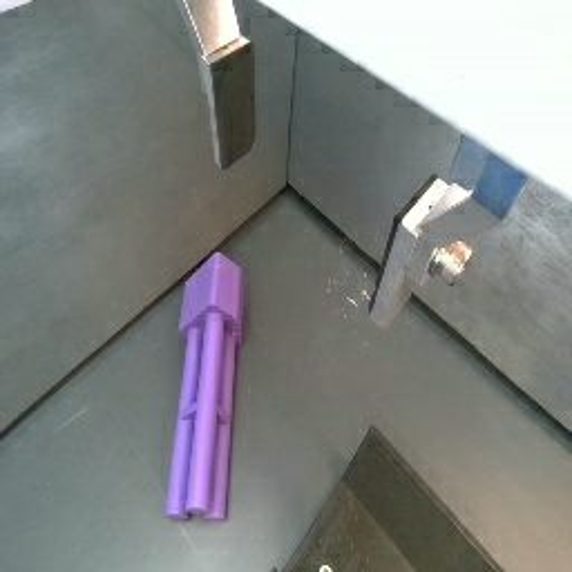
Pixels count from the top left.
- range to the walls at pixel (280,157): 402 mm
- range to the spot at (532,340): 288 mm
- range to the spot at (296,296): 347 mm
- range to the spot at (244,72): 162 mm
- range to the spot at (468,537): 217 mm
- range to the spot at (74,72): 293 mm
